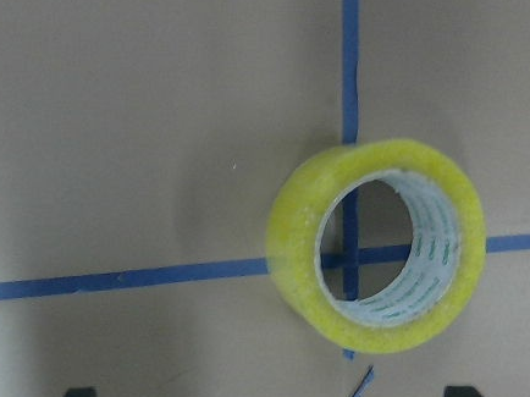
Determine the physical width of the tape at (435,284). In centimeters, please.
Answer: 11.7 centimeters
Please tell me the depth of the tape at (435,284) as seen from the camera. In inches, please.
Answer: 12.5 inches
